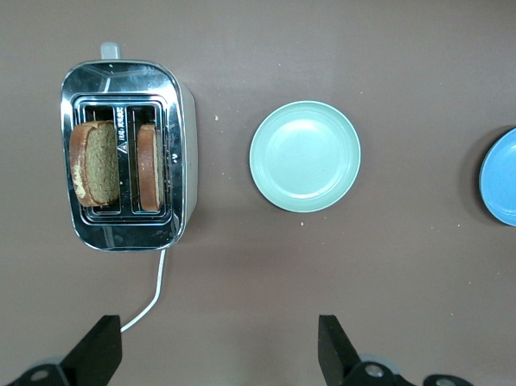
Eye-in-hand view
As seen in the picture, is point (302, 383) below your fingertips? yes
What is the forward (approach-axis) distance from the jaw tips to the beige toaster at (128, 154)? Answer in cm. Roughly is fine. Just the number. 27
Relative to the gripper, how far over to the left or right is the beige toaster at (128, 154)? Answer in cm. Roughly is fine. 13 to the left
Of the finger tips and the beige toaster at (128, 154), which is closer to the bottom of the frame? the finger tips
